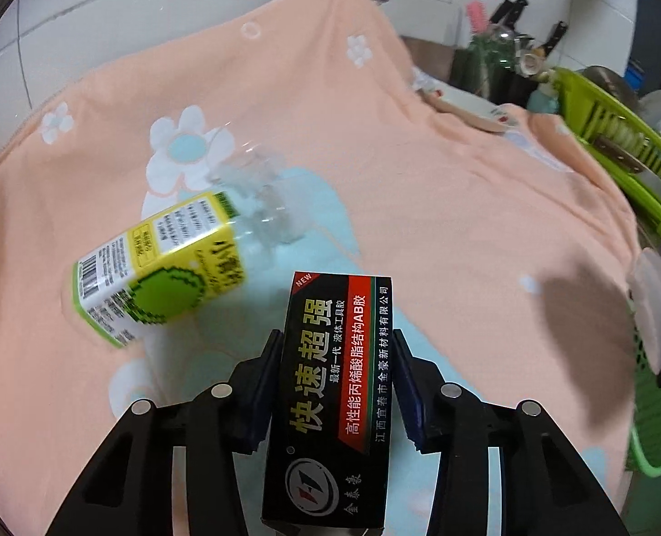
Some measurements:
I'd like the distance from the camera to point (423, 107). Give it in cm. Point (423, 107) sits about 33.0 centimetres away.
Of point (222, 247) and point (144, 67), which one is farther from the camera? Point (144, 67), I'd say.
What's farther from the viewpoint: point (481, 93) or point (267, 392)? Point (481, 93) is deeper.
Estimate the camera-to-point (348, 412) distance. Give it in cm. It's about 8.9 centimetres away.
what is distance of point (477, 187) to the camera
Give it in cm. It's roughly 25.2 centimetres from the lens.
